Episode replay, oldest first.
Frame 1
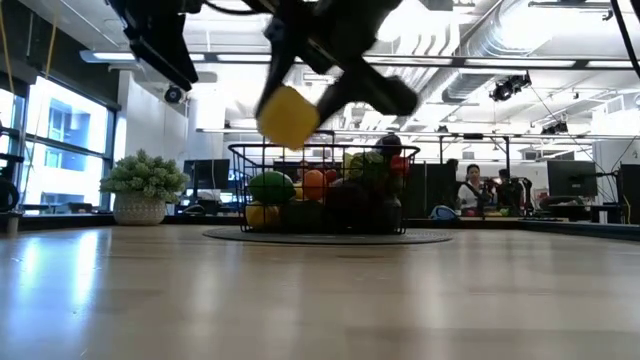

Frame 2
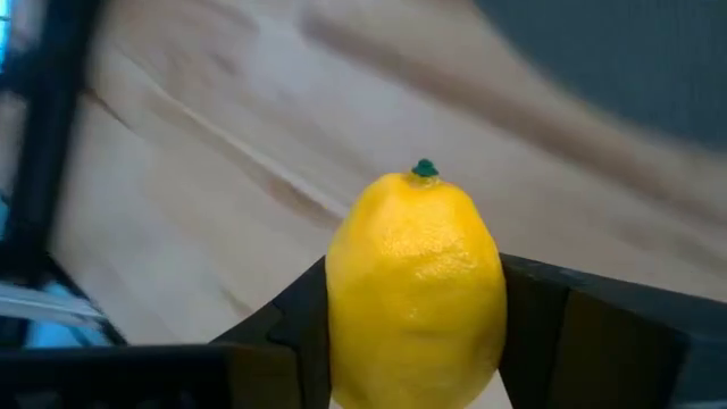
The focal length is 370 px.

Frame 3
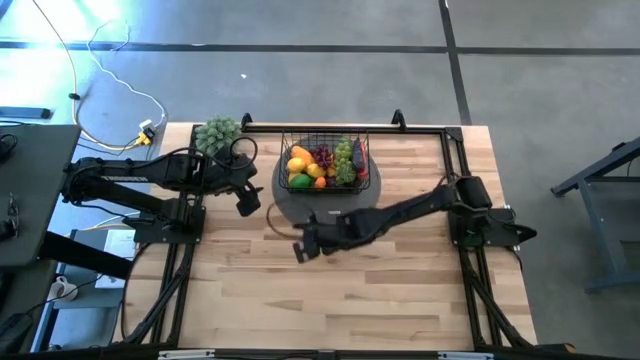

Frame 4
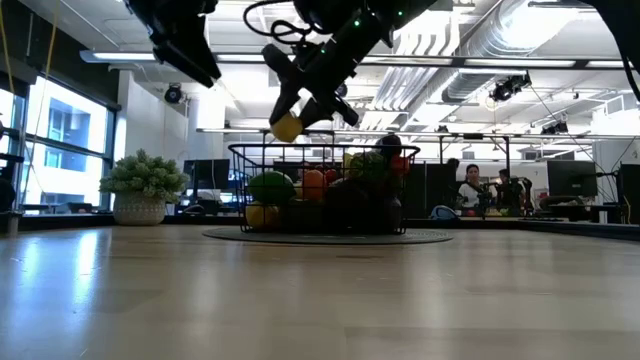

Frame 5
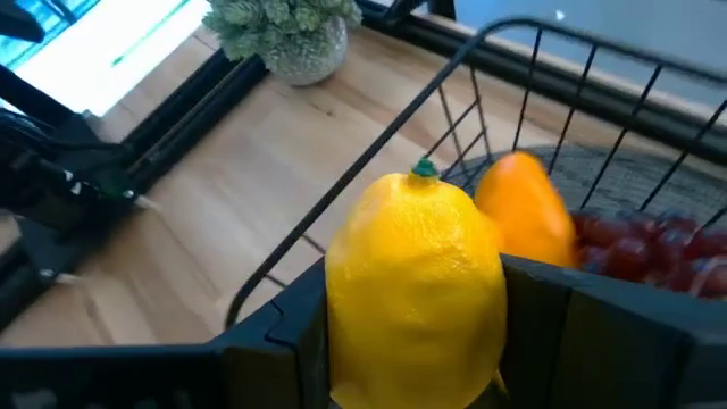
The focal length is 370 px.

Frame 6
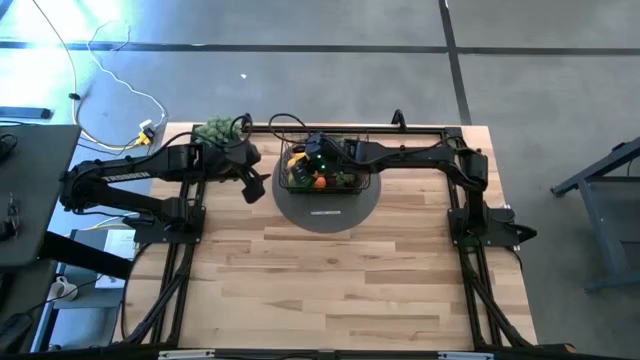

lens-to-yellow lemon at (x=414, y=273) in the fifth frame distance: 7 cm.
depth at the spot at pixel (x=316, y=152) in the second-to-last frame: 37 cm.
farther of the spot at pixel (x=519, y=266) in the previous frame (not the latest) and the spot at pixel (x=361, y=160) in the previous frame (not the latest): The spot at pixel (x=361, y=160) in the previous frame (not the latest).
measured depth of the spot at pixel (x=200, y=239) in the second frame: 29 cm.
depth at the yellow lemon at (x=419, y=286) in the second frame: 7 cm.
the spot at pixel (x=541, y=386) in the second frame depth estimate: 7 cm.
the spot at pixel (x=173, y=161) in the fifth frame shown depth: 41 cm.
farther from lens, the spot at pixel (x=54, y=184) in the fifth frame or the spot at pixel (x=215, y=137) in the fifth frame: The spot at pixel (x=215, y=137) in the fifth frame.
